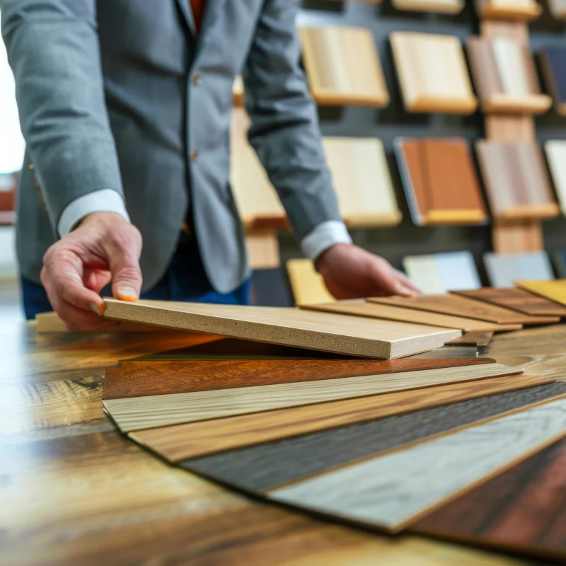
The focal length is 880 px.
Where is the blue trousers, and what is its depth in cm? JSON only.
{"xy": [165, 289], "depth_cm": 127.4}
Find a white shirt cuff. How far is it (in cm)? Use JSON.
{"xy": [90, 207], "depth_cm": 91.5}
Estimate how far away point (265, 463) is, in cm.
48.7
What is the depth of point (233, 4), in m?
1.234
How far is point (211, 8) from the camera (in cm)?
120.5
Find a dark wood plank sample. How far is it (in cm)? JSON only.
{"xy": [250, 372], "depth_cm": 66.1}
